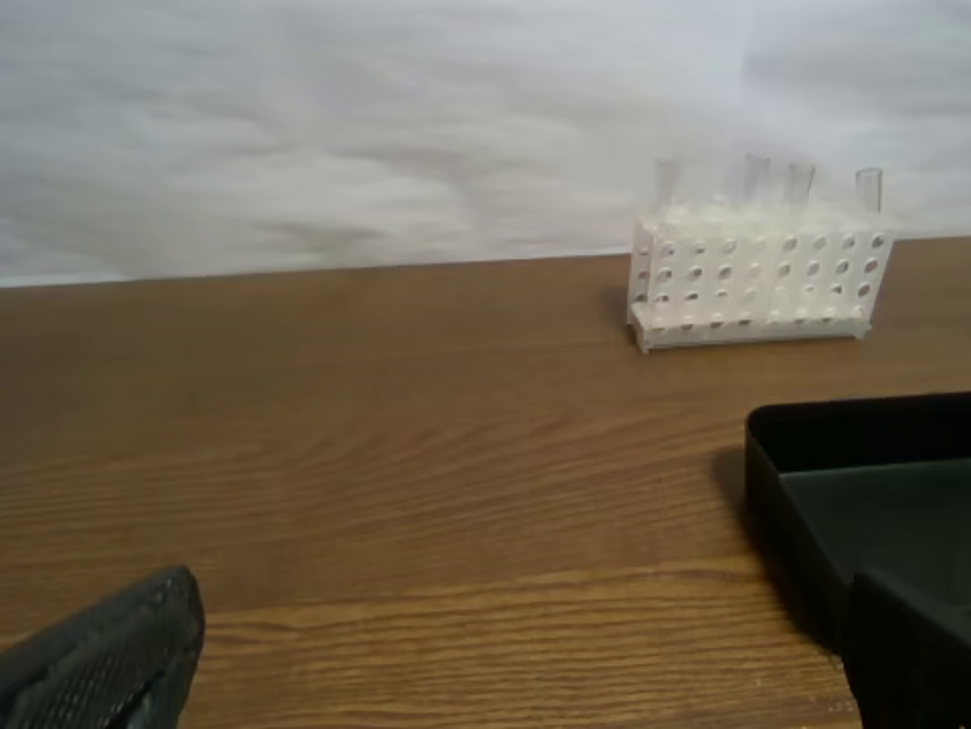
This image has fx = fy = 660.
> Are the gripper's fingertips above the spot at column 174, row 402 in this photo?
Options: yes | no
no
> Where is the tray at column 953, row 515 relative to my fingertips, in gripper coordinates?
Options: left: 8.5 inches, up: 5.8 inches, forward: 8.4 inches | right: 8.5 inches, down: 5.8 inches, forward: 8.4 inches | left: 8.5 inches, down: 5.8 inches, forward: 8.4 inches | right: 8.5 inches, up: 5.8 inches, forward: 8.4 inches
right: 8.5 inches, down: 5.8 inches, forward: 8.4 inches
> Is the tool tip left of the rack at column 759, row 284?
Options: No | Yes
Yes
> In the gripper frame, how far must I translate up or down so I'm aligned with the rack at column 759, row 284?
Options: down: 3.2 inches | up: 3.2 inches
down: 3.2 inches
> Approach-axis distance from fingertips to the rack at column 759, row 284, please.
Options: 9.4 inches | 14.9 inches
14.9 inches
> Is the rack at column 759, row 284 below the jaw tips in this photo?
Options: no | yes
no
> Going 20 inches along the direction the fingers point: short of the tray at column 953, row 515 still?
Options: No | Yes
No
